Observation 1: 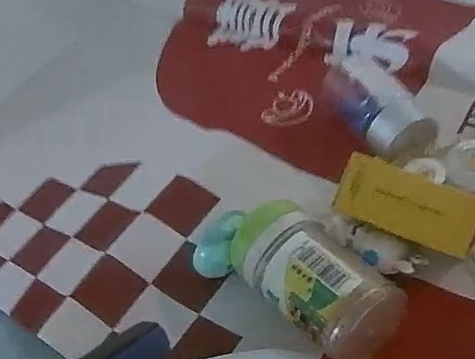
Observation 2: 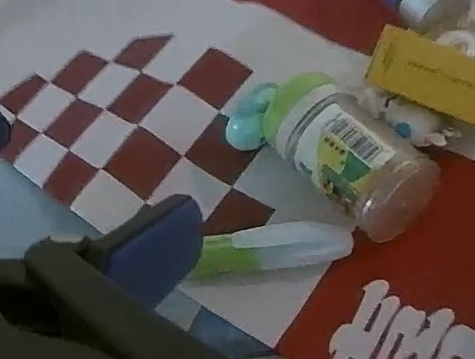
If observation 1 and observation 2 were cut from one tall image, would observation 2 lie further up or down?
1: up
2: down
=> 2: down
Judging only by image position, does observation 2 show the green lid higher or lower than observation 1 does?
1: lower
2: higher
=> 2: higher
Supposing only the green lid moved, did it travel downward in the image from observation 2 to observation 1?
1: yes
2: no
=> 1: yes
